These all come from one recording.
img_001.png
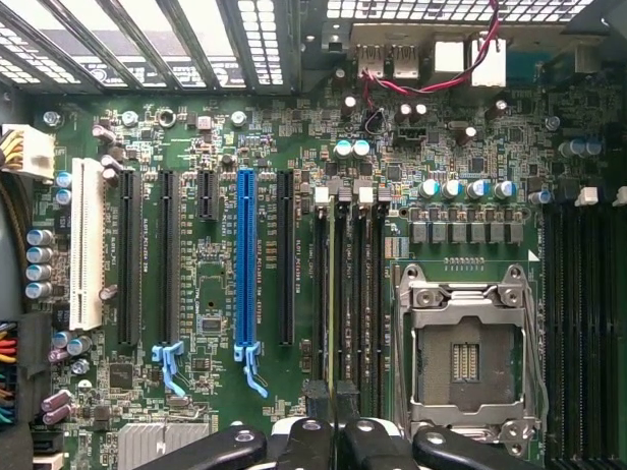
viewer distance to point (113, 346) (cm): 21.1
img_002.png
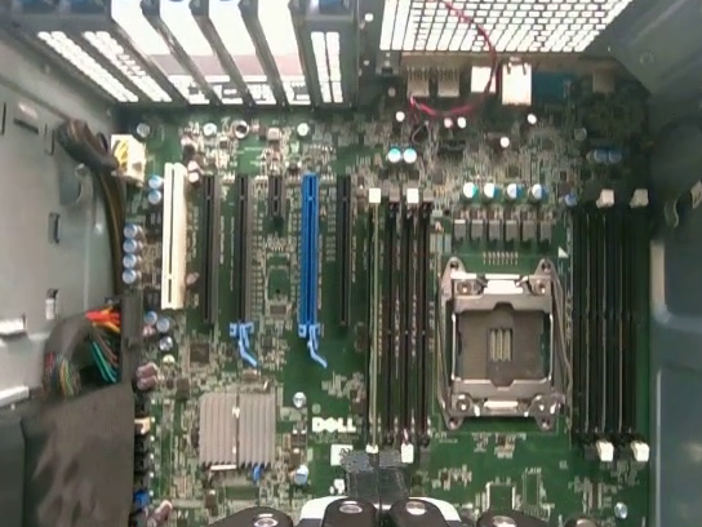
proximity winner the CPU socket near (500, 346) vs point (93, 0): point (93, 0)
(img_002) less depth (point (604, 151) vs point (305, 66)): point (305, 66)
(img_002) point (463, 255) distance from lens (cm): 31.3
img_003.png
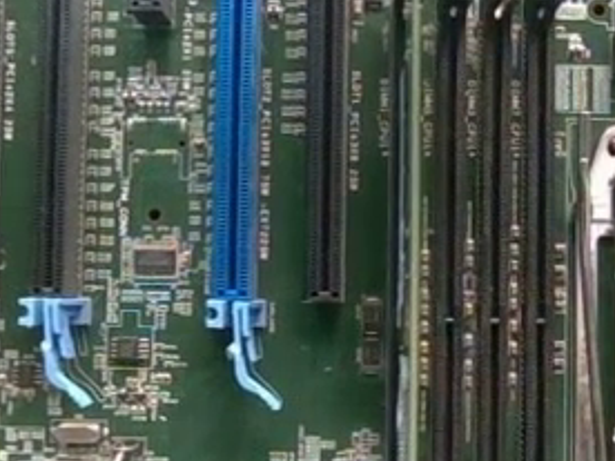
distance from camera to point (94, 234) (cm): 20.8
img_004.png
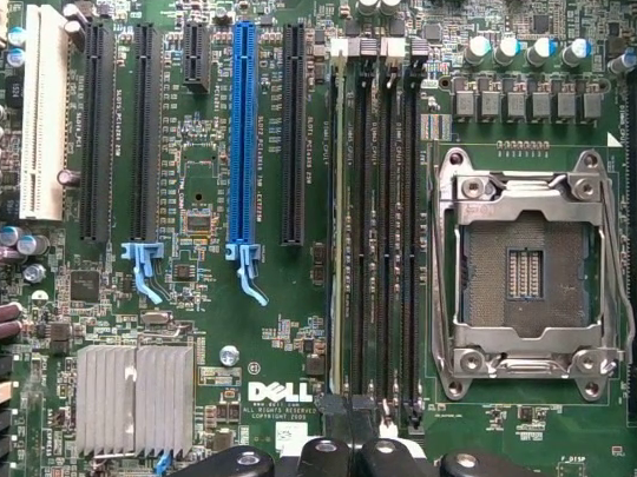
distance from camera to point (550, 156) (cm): 19.3
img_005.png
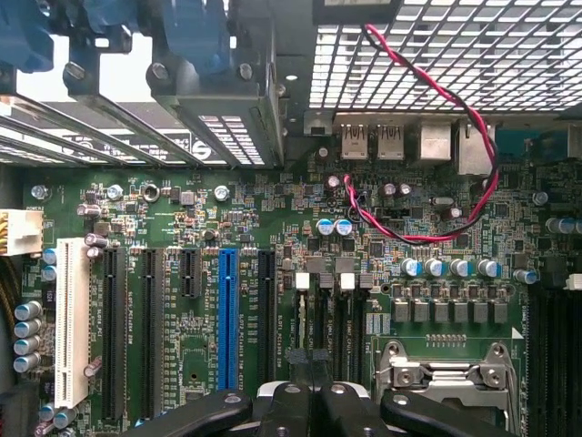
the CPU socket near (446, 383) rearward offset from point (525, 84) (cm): 5.9
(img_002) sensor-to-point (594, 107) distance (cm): 31.8
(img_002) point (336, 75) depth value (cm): 26.8
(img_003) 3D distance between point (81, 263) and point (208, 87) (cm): 5.1
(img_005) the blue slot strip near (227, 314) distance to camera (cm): 18.6
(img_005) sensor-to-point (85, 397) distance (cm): 18.9
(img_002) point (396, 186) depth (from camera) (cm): 31.5
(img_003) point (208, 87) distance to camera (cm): 21.0
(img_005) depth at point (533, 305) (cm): 18.9
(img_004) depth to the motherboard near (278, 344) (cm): 19.3
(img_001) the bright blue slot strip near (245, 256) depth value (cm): 20.7
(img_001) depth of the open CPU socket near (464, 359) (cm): 21.2
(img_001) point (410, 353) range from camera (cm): 21.2
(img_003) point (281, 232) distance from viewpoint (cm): 20.5
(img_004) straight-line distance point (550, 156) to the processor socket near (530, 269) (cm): 4.8
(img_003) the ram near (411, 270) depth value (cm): 19.8
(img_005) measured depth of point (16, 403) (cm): 17.8
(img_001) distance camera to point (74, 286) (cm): 19.7
